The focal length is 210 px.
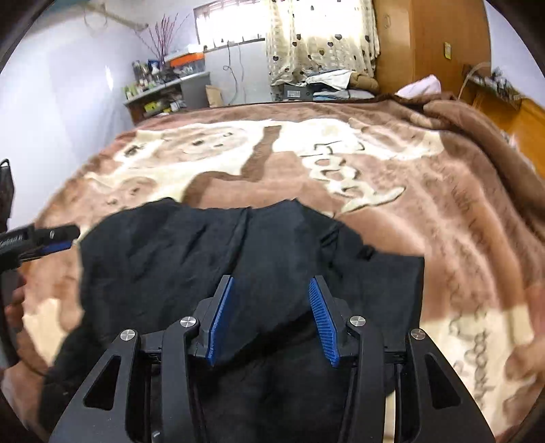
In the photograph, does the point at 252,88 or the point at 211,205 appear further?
the point at 252,88

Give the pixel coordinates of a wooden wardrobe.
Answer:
[433,41]

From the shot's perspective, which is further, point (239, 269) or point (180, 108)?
point (180, 108)

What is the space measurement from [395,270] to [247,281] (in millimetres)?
189

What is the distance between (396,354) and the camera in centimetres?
6.0

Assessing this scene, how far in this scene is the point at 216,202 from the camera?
41.8 centimetres

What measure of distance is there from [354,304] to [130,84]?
233.2 cm

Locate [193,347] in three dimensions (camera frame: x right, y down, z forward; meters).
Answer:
(-0.028, 0.044, 0.065)

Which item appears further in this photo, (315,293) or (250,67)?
(250,67)

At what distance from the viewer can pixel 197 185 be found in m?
0.465

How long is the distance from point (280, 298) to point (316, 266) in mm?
54

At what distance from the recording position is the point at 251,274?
22.5 cm

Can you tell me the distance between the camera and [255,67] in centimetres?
140.5

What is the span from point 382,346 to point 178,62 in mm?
2115

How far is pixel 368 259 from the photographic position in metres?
0.260

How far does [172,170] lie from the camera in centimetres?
55.9

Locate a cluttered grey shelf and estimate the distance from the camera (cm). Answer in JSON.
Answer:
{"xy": [164, 92], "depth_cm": 141.2}

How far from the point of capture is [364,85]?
110.9 centimetres

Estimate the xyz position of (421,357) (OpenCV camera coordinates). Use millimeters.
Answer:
(54, 46, 49)

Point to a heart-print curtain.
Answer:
(320, 37)
